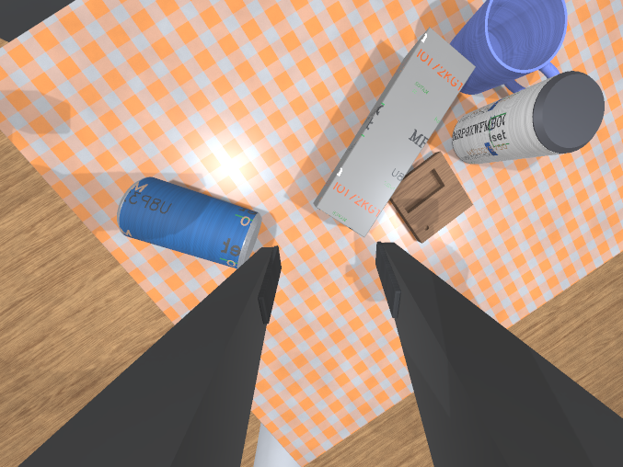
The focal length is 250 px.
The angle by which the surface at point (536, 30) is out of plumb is 4 degrees.
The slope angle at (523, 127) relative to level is 90 degrees.
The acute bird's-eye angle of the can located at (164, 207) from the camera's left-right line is 19 degrees.
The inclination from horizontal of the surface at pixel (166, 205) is 30 degrees.
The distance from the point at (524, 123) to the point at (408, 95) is 10.5 centimetres.
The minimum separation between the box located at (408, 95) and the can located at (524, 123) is 3.9 centimetres.
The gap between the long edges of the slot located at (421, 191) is 2.7 centimetres.
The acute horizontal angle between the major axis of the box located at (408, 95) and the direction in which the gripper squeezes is 55 degrees.
